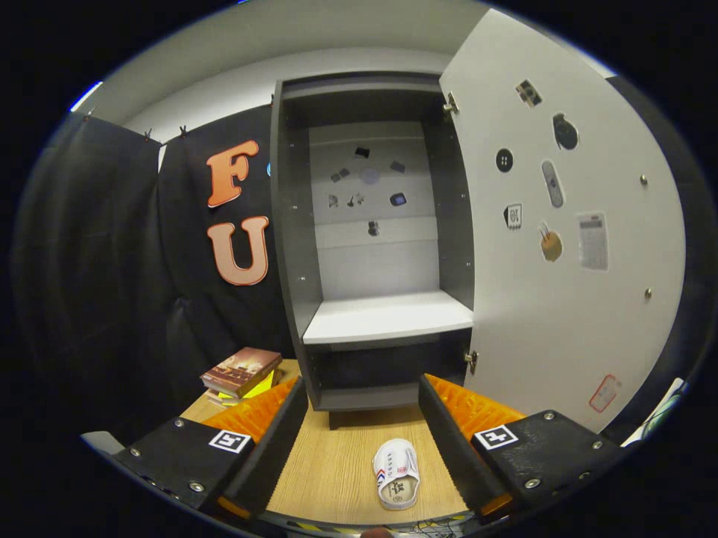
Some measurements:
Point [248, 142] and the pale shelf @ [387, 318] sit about 93 cm from each other.
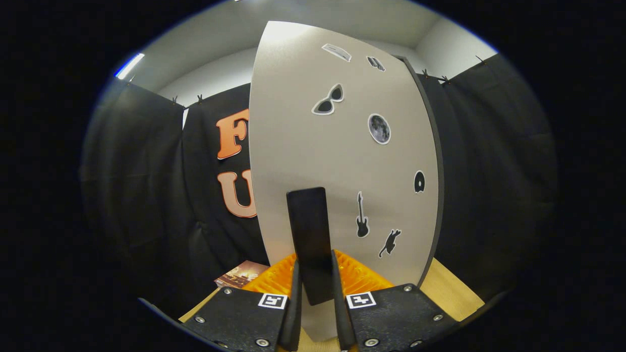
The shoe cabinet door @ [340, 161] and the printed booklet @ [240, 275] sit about 72 cm from each other.
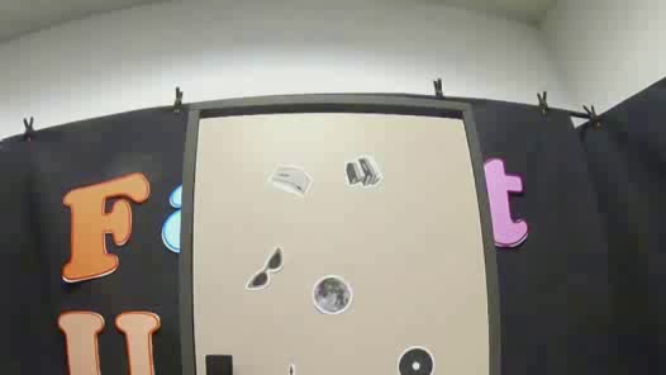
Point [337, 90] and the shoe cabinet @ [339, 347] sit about 117 cm from each other.
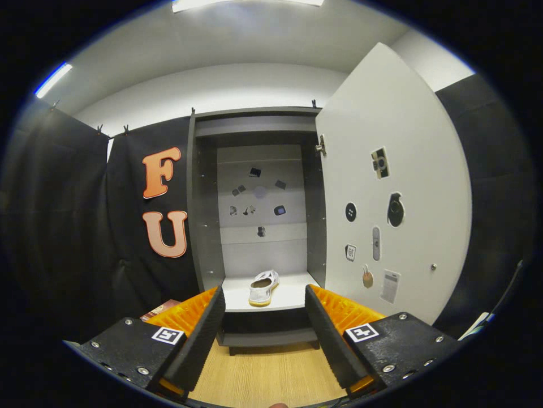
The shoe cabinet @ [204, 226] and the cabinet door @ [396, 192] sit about 47 cm from each other.
